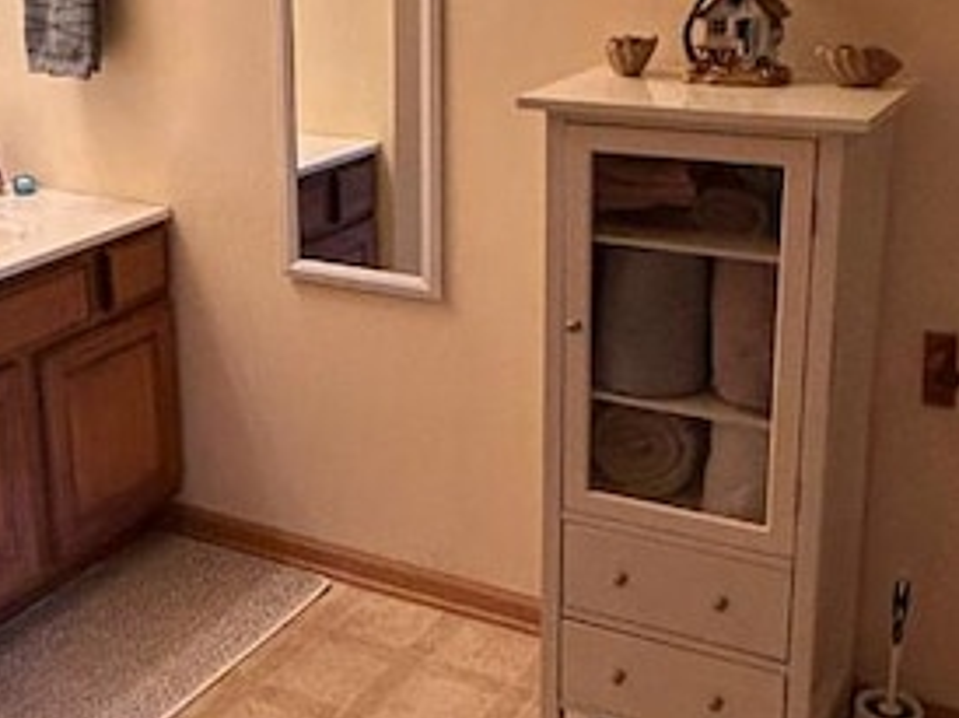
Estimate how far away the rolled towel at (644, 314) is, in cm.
224.6
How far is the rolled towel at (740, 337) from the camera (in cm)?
217.6
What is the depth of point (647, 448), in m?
2.30
